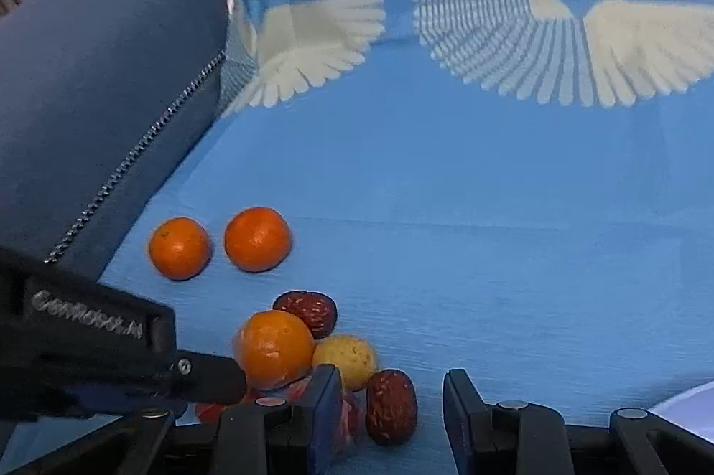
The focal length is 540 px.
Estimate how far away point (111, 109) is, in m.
0.338
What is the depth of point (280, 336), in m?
0.232
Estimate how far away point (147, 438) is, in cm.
7.9
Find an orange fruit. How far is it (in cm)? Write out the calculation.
Location: (259, 237)
Endpoints: (229, 258), (285, 221)
Size in pixels = √((285 - 229)² + (258 - 221)²) = 67 px
Physical size ≈ 3.8 cm
Distance = focal length × physical size / size in pixels = 540 × 3.8 / 67 = 30.6 cm
